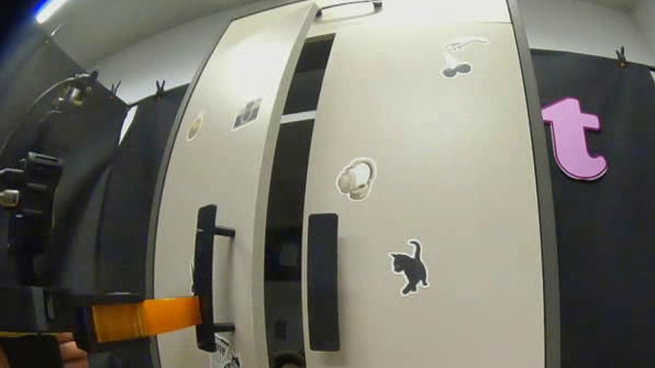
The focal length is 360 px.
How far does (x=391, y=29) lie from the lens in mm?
489

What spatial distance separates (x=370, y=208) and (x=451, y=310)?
0.486 ft

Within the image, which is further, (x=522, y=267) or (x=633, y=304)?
(x=633, y=304)

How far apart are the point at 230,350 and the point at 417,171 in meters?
0.295

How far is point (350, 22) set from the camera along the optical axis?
0.529m

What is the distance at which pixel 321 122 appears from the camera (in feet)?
1.465

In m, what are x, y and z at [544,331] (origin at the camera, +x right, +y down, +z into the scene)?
(0.208, 0.163, 0.267)

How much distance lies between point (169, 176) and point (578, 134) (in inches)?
36.41

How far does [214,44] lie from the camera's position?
641 millimetres

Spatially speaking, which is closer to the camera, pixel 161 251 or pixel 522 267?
pixel 522 267

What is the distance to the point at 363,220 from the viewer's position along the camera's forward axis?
373mm

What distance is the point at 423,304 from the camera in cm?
31.8

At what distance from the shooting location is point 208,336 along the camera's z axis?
316mm

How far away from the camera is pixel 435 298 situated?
316mm

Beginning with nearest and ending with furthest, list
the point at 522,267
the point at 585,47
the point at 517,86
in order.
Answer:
the point at 522,267 < the point at 517,86 < the point at 585,47

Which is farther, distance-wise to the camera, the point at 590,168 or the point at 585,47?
the point at 585,47

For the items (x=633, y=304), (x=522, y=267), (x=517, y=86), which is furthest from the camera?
(x=633, y=304)

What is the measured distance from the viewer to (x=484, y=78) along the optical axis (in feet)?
1.312

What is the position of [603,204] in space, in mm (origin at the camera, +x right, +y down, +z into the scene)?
(658, 29, 660)

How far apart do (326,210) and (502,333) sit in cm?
23.9

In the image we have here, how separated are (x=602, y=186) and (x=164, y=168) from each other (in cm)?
94.2

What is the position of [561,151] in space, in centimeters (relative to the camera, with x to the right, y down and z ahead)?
(57.2, -12.1, 74.7)

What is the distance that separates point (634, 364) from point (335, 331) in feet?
2.472
